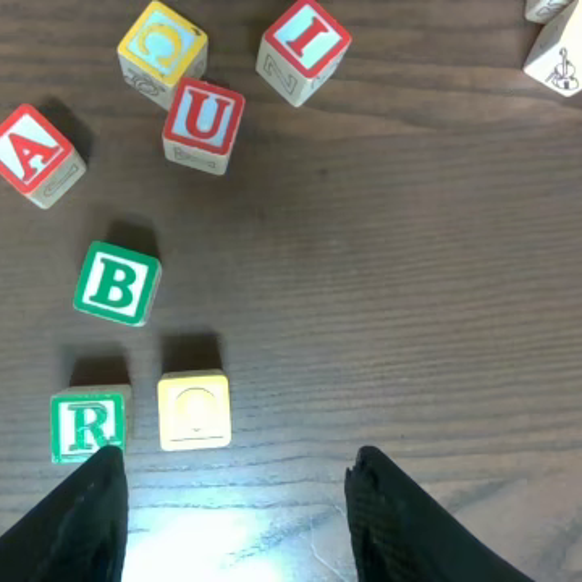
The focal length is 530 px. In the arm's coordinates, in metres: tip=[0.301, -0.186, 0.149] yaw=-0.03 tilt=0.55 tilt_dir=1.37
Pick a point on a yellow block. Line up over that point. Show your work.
Yellow block: pixel (191, 390)
Spot straight below the gripper: (199, 398)
Gap right in the picture ≈ -0.003 m
Gap up in the picture ≈ 0.003 m
Picture right, in the arm's axes = (cos(yaw), sin(yaw)) = (cos(-0.03), sin(-0.03)) = (1.000, -0.030)
Picture up, in the arm's axes = (-sin(yaw), cos(yaw)) = (0.030, 1.000)
Move = gap right × picture right + gap up × picture up = -0.003 × (1.000, -0.030) + 0.003 × (0.030, 1.000) = (-0.003, 0.003) m
Goal = tip + move = (0.301, -0.186) + (-0.003, 0.003) = (0.298, -0.183) m
Length of the move = √((-0.003)² + 0.003²) = 0.004 m
Lined up before the move (within 0.02 m)? 0.004 < 0.02, so yes
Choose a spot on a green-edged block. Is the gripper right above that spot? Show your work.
Green-edged block: pixel (120, 277)
Spot straight below the gripper: (199, 398)
Gap right in the picture ≈ -0.034 m
Gap up in the picture ≈ 0.050 m
Picture right, in the arm's axes = (cos(yaw), sin(yaw)) = (cos(-0.03), sin(-0.03)) = (1.000, -0.030)
Picture up, in the arm's axes = (-sin(yaw), cos(yaw)) = (0.030, 1.000)
Move = gap right × picture right + gap up × picture up = -0.034 × (1.000, -0.030) + 0.050 × (0.030, 1.000) = (-0.033, 0.051) m
Goal = tip + move = (0.301, -0.186) + (-0.033, 0.051) = (0.268, -0.135) m
Length of the move = √((-0.033)² + 0.051²) = 0.061 m
Lined up (within 0.02 m)? 0.061 ≥ 0.02, so no
